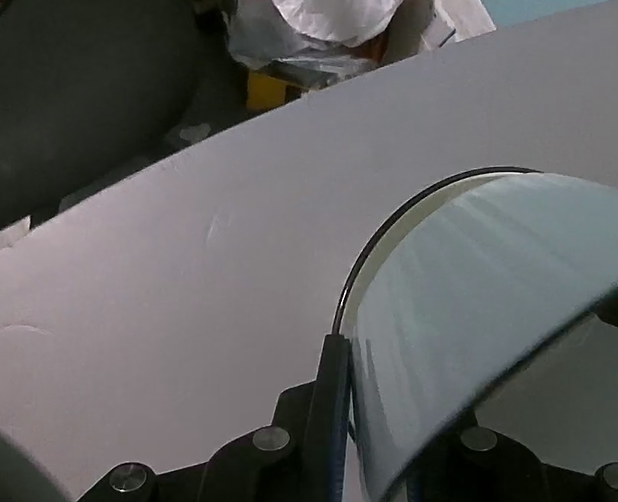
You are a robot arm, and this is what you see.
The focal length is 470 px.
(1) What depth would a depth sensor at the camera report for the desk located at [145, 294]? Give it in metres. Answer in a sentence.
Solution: Along the camera's viewing axis, the desk located at [145, 294] is 0.18 m out.
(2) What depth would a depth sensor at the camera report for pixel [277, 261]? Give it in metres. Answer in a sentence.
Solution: Along the camera's viewing axis, pixel [277, 261] is 0.18 m out.
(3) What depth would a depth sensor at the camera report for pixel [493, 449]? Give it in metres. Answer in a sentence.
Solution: Along the camera's viewing axis, pixel [493, 449] is 0.07 m out.
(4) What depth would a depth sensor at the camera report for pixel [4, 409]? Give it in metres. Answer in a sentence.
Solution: Along the camera's viewing axis, pixel [4, 409] is 0.18 m out.
